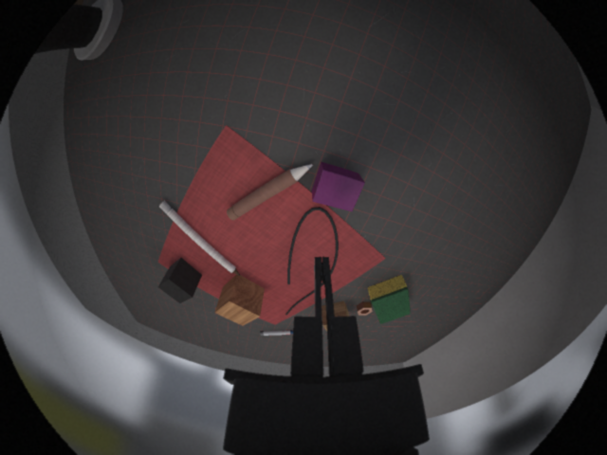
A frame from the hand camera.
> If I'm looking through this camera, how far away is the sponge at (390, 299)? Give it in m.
0.271
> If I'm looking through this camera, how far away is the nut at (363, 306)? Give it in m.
0.316
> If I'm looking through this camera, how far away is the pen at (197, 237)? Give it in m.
0.230
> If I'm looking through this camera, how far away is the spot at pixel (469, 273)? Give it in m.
0.298
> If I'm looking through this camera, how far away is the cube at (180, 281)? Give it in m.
0.242
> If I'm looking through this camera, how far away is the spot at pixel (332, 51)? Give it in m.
0.124
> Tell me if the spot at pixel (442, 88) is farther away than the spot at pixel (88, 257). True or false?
false
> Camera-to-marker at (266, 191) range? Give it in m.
0.189
